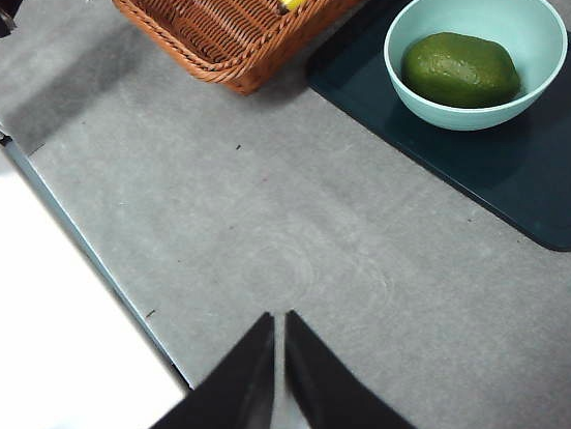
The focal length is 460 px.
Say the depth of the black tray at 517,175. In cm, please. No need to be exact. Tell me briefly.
34cm or so.
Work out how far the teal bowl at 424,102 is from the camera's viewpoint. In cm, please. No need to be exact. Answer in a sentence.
That's 33cm.
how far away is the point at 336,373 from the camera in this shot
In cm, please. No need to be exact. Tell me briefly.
9cm.
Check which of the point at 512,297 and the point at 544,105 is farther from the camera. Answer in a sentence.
The point at 544,105 sits farther back.
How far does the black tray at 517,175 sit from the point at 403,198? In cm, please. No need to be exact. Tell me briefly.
approx 8cm
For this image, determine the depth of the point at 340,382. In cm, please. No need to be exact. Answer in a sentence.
I'd say 8cm.
